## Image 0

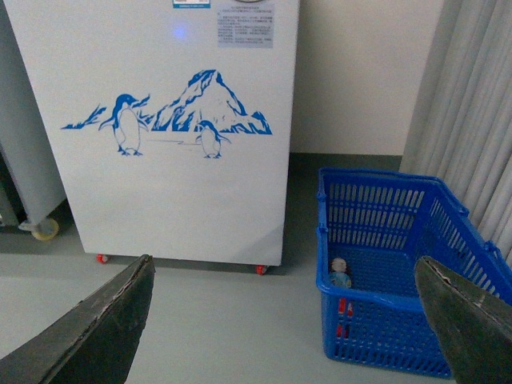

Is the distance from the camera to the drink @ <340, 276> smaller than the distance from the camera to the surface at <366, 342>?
No.
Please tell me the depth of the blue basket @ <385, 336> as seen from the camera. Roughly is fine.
60cm.
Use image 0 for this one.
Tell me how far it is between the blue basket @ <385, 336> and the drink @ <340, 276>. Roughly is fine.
21cm.
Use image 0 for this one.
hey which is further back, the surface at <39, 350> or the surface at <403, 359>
The surface at <403, 359>.
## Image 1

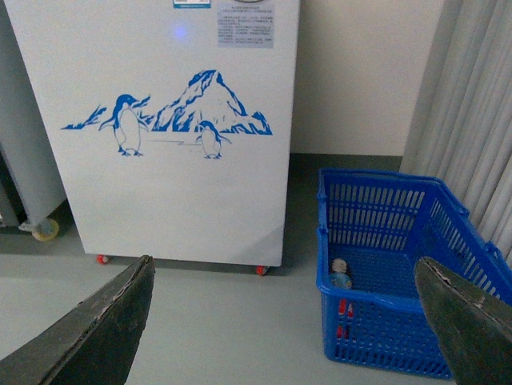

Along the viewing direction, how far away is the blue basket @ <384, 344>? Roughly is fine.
61cm.
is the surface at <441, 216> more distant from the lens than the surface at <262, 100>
Yes.
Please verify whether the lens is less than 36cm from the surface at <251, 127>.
No.
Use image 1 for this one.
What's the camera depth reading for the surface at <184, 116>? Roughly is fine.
64cm.
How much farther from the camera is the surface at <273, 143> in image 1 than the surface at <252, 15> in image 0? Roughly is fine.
11cm.
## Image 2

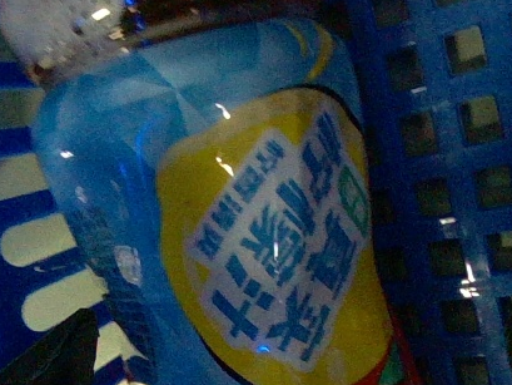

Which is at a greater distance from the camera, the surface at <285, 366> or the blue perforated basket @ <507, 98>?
The blue perforated basket @ <507, 98>.
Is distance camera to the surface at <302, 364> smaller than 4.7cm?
No.
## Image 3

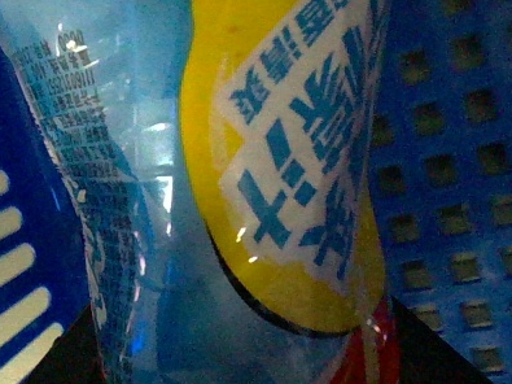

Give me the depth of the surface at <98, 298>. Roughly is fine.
7cm.
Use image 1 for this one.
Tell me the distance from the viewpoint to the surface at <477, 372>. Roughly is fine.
8cm.
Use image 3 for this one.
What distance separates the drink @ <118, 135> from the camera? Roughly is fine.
6cm.
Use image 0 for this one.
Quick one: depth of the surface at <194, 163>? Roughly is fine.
69cm.
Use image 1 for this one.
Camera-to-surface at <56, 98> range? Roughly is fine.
63cm.
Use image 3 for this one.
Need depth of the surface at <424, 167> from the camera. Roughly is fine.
15cm.
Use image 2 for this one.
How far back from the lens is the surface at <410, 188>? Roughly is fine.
13cm.
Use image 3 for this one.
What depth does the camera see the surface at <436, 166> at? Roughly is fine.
15cm.
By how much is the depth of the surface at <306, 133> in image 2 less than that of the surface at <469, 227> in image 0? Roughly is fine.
57cm.
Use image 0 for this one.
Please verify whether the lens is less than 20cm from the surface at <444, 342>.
Yes.
